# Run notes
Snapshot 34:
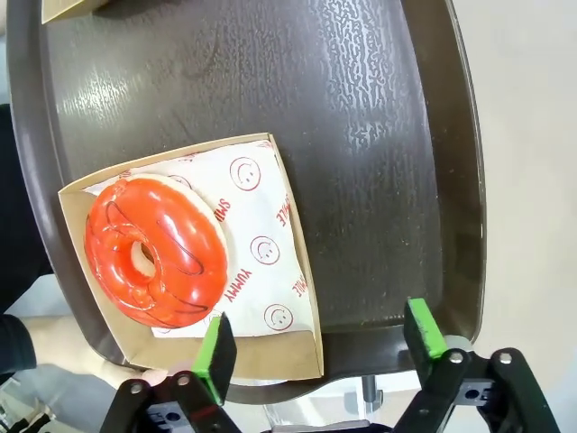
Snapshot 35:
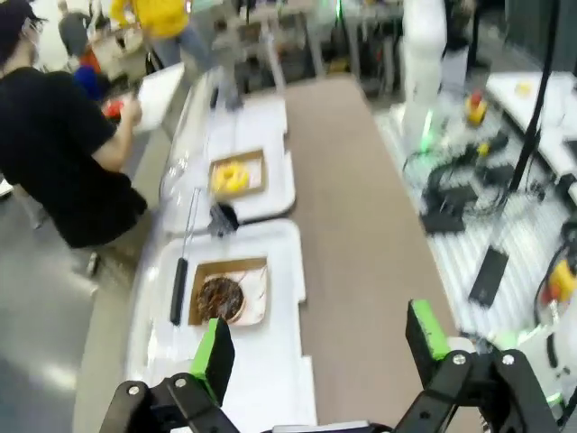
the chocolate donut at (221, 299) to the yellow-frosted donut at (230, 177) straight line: 12.7 in
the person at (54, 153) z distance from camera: 25.2 in
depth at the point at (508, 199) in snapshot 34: 13.8 in
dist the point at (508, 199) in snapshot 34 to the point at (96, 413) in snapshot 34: 134.3 in
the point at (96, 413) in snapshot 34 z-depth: 91.6 in
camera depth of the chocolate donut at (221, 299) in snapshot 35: 22.1 in
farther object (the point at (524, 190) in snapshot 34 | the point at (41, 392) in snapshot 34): the point at (41, 392) in snapshot 34
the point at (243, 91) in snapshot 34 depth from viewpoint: 7.3 in
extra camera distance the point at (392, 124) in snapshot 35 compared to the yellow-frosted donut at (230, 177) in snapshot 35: 10.9 in
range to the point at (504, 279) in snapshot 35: 24.9 in
